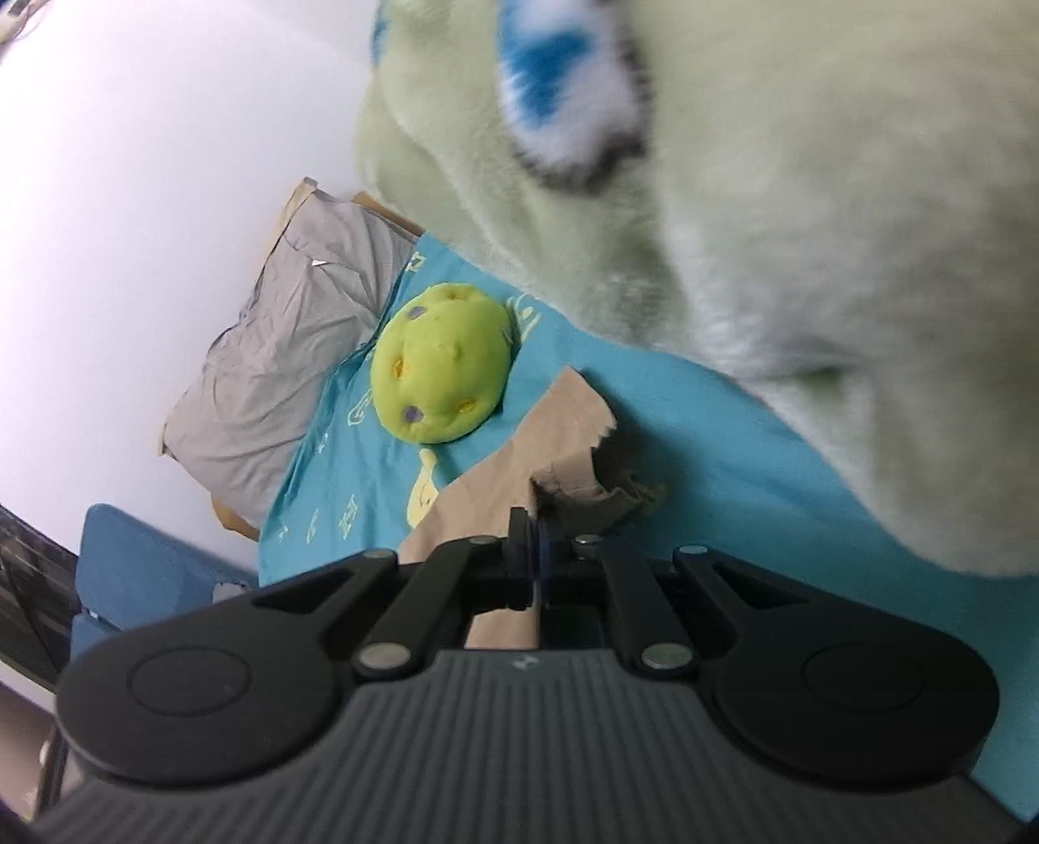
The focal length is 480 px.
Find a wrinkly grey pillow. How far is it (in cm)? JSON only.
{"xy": [286, 351], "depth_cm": 85.2}
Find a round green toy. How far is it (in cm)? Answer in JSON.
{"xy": [439, 364], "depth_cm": 36.8}
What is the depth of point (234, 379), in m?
0.85
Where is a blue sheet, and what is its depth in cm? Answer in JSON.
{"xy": [715, 422], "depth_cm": 20.1}
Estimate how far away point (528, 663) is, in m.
0.06
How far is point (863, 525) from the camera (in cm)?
13.1
